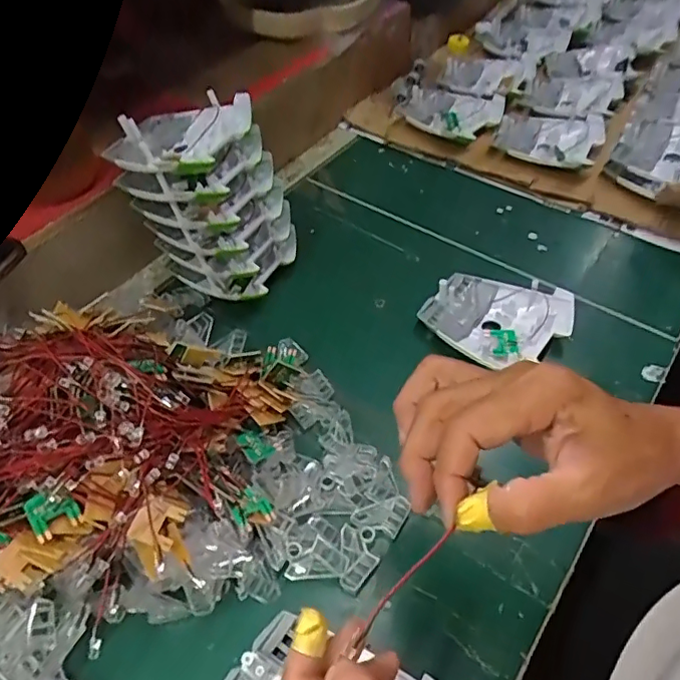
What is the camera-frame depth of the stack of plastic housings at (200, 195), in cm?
48.2
